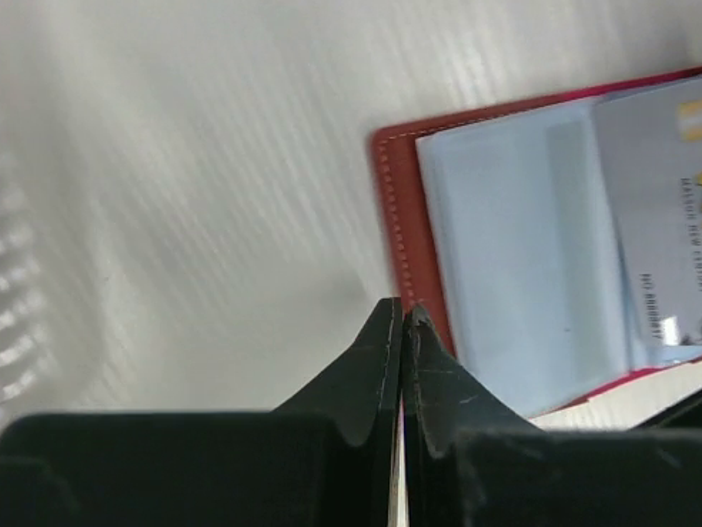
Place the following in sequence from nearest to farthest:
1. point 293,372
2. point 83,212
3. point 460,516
point 460,516, point 83,212, point 293,372

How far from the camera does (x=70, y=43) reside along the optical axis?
0.140 metres

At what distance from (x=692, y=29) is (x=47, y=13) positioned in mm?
185

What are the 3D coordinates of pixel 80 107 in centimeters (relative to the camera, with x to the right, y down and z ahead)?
(-6.8, -3.9, 14.4)

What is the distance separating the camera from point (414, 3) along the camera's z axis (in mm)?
151

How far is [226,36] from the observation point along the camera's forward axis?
145 mm

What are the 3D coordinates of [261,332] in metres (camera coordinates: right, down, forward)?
(-0.026, 0.020, 0.167)

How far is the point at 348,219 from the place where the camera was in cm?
16.3

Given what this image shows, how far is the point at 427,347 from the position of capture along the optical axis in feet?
0.354

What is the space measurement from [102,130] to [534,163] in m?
0.122

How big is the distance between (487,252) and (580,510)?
0.477 feet

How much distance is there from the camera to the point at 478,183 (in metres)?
0.166

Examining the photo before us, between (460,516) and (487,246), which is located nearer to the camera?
(460,516)

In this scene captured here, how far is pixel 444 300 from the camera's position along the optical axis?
0.569ft

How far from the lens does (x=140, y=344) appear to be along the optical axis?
0.162 meters

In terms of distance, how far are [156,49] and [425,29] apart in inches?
2.83

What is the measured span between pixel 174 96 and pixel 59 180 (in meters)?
0.036

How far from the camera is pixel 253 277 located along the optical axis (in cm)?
16.2

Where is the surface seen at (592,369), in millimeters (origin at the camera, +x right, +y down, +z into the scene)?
(84, 37, 188)

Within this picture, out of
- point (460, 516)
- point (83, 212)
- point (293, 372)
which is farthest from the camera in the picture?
point (293, 372)

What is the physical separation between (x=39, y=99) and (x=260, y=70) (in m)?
0.054

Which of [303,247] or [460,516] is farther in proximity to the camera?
[303,247]
